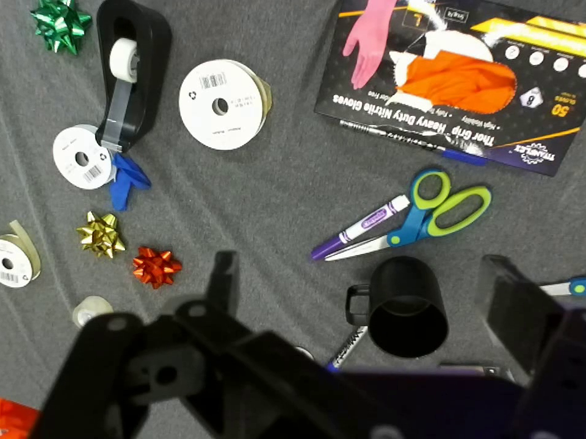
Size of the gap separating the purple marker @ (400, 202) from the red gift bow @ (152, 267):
8 inches
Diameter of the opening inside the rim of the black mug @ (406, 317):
3 inches
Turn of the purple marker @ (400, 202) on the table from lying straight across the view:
40°
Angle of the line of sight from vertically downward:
26°
